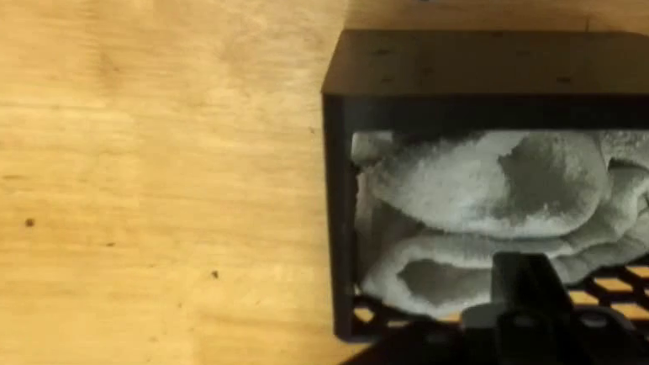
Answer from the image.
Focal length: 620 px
Q: how far is the spot at x=144, y=203 from the black box @ x=569, y=107 in real life
Answer in inches.
A: 9.0 inches
Q: what is distance of the spot at x=91, y=66 to the camera
Answer in inches.
A: 11.9 inches
Q: In the actual world, the spot at x=240, y=89 is how far from the spot at x=472, y=352 (inches)?
A: 8.2 inches
Q: Measure how far the spot at x=287, y=123 and the spot at x=525, y=346 are from each other. Answer in inches.
A: 8.2 inches
Q: Which has more distance from the camera: the spot at x=240, y=89 or the black box @ x=569, y=107?
A: The spot at x=240, y=89
Q: Which is nearer in depth, the spot at x=287, y=123 or the spot at x=472, y=352?
A: The spot at x=472, y=352
Q: The spot at x=615, y=362 and the spot at x=144, y=203: which one is nearer to the camera?
A: The spot at x=615, y=362
Q: Estimate the distance from the camera to the spot at x=525, y=346. Answer in inches.
A: 4.4 inches
